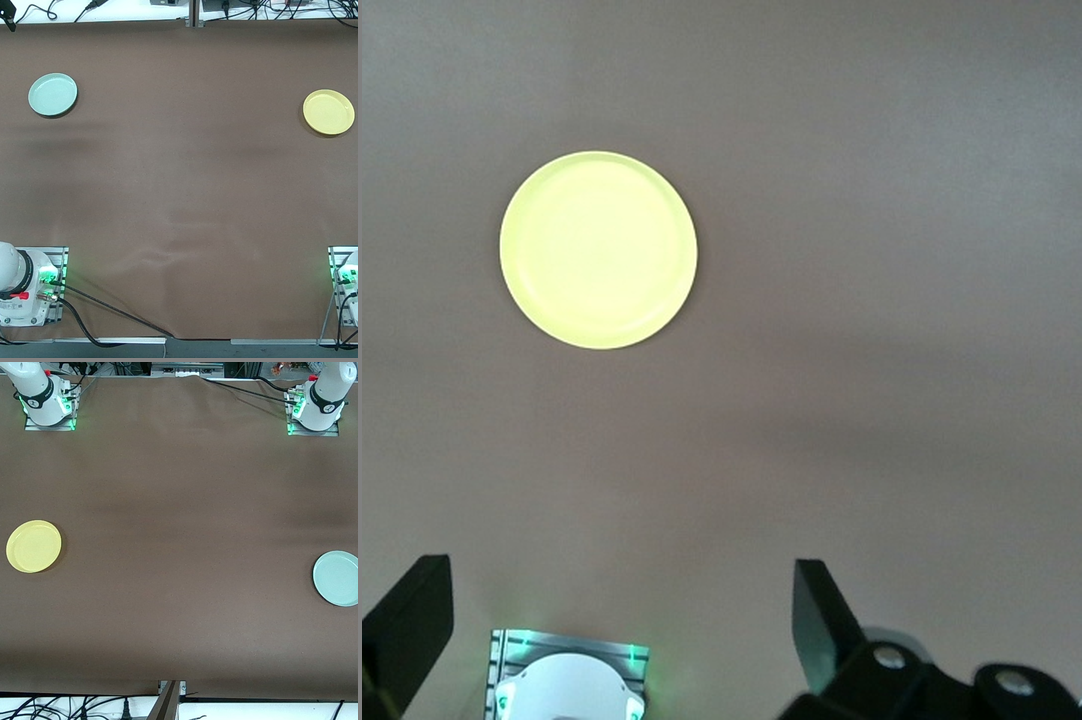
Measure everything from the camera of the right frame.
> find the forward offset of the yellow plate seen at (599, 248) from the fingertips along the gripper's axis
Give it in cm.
About 41.4 cm along the axis.
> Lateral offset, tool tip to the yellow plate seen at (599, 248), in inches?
About 2.0 in left.
